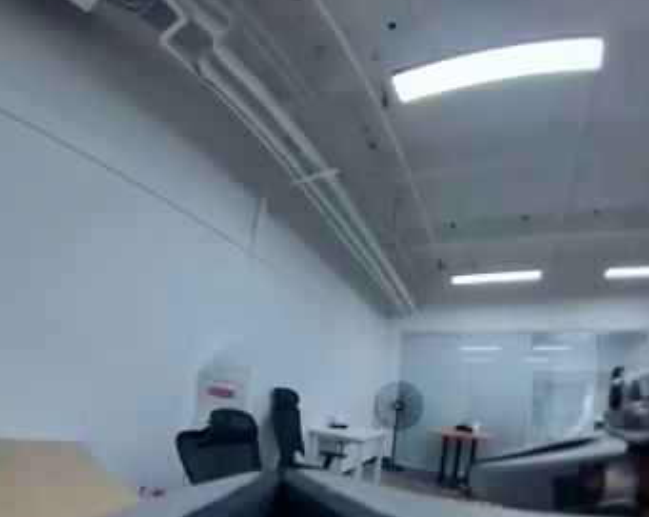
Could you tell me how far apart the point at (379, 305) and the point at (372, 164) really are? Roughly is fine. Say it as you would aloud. two hundred sixty-seven centimetres
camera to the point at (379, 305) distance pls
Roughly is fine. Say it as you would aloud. five hundred forty-one centimetres
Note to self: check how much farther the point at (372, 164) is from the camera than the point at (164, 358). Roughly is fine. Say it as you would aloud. two hundred twenty-six centimetres
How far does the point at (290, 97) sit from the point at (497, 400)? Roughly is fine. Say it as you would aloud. five hundred twenty-seven centimetres
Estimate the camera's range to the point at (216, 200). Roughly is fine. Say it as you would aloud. two hundred twenty-one centimetres
